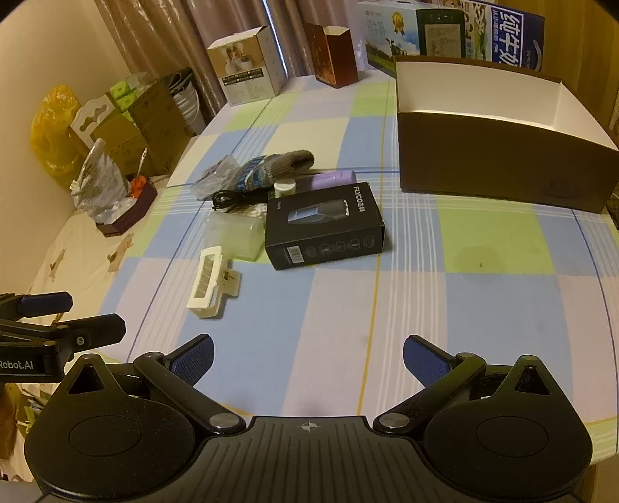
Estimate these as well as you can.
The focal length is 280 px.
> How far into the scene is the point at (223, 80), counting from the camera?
About 598 millimeters.
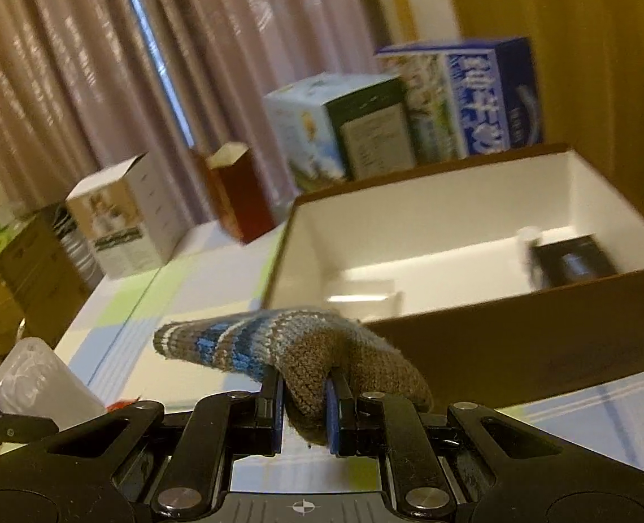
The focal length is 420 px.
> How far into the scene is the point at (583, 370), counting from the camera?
About 289 millimeters.
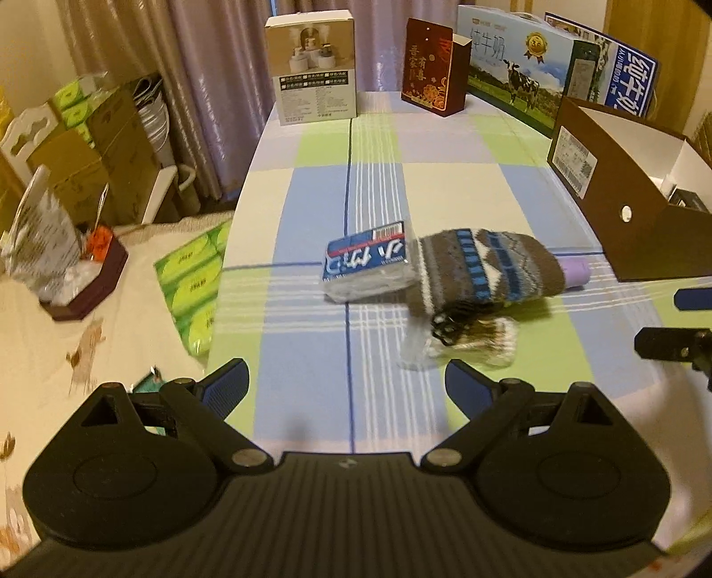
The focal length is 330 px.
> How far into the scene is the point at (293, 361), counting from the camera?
About 265 millimeters.
